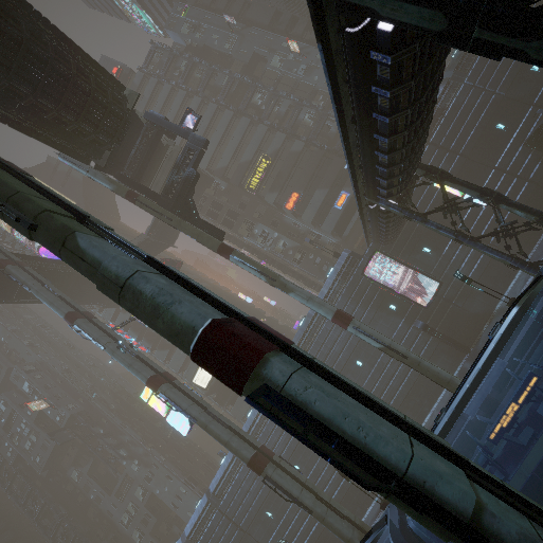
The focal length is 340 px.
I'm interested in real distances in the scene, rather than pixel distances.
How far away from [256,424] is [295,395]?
1298 inches

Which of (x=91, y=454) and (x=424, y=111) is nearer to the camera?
(x=424, y=111)

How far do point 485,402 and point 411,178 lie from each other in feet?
40.9

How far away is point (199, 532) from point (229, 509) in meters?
5.17

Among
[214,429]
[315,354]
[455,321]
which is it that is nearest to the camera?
[214,429]

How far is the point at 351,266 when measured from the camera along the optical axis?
1318 inches

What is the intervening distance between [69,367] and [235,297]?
120ft

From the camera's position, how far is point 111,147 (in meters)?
23.3

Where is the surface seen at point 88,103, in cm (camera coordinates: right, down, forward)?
(-1061, -969, 2040)

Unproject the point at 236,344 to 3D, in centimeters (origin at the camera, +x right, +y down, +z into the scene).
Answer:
(-56, 120, 543)

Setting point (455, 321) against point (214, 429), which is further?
point (455, 321)

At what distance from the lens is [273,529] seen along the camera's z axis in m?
32.4

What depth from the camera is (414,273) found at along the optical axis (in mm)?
31127

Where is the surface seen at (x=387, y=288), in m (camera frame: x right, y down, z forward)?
(10.77, 1.65, 31.10)

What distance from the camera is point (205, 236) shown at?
23.7 meters

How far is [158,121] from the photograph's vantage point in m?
27.5

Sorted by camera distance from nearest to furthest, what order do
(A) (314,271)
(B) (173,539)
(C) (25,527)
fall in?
(A) (314,271), (B) (173,539), (C) (25,527)

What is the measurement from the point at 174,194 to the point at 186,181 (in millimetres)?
1458

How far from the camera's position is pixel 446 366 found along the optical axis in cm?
2940

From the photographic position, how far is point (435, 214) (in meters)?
31.2

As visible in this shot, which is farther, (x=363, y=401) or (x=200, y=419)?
(x=200, y=419)

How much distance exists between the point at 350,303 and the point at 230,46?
152 ft

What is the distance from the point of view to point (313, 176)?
45463 mm
